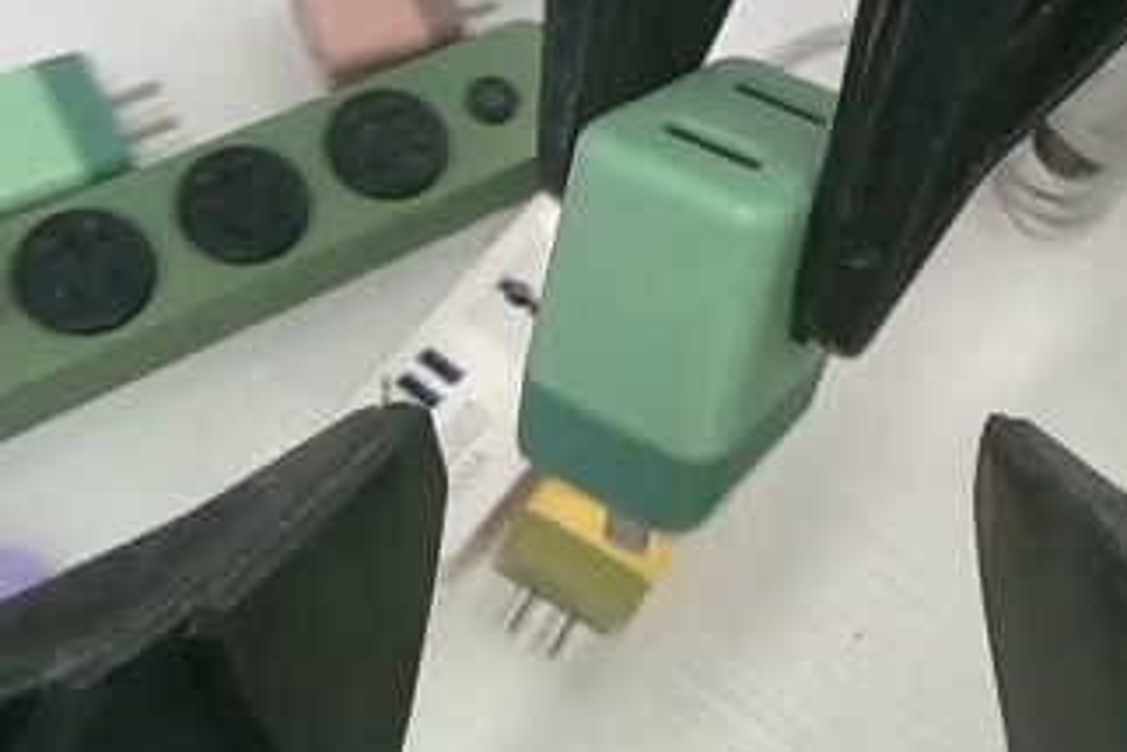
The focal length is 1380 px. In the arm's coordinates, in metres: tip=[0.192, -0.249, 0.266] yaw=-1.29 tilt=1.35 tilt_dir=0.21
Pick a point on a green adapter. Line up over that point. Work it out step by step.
Green adapter: pixel (670, 376)
Spot straight below the gripper: (699, 433)
Gap right in the picture: about -0.005 m
Gap up in the picture: about 0.006 m
Picture right, in the arm's axes = (cos(yaw), sin(yaw)) = (cos(-1.29), sin(-1.29)) = (0.277, -0.961)
Picture up, in the arm's axes = (-sin(yaw), cos(yaw)) = (0.961, 0.277)
Move = gap right * picture right + gap up * picture up = -0.005 * (0.277, -0.961) + 0.006 * (0.961, 0.277) = (0.004, 0.006) m
Target = tip + move = (0.192, -0.249) + (0.004, 0.006) = (0.196, -0.243) m
Length of the move = sqrt(0.004^2 + 0.006^2) = 0.007 m
Already lined up (within 0.02 m)? 0.007 < 0.02, so yes
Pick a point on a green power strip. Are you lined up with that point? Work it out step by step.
Green power strip: pixel (148, 267)
Spot straight below the gripper: (699, 433)
Gap right in the picture: about -0.098 m
Gap up in the picture: about 0.109 m
Picture right, in the arm's axes = (cos(yaw), sin(yaw)) = (cos(-1.29), sin(-1.29)) = (0.277, -0.961)
Picture up, in the arm's axes = (-sin(yaw), cos(yaw)) = (0.961, 0.277)
Move = gap right * picture right + gap up * picture up = -0.098 * (0.277, -0.961) + 0.109 * (0.961, 0.277) = (0.078, 0.124) m
Target = tip + move = (0.192, -0.249) + (0.078, 0.124) = (0.270, -0.125) m
Length of the move = sqrt(0.078^2 + 0.124^2) = 0.146 m
Lined up (within 0.02 m)? 0.146 >= 0.02, so no
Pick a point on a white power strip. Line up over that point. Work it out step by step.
White power strip: pixel (460, 365)
Spot straight below the gripper: (699, 433)
Gap right in the picture: about -0.013 m
Gap up in the picture: about 0.093 m
Picture right, in the arm's axes = (cos(yaw), sin(yaw)) = (cos(-1.29), sin(-1.29)) = (0.277, -0.961)
Picture up, in the arm's axes = (-sin(yaw), cos(yaw)) = (0.961, 0.277)
Move = gap right * picture right + gap up * picture up = -0.013 * (0.277, -0.961) + 0.093 * (0.961, 0.277) = (0.086, 0.038) m
Target = tip + move = (0.192, -0.249) + (0.086, 0.038) = (0.278, -0.211) m
Length of the move = sqrt(0.086^2 + 0.038^2) = 0.094 m
Already lined up (within 0.02 m)? 0.094 >= 0.02, so no
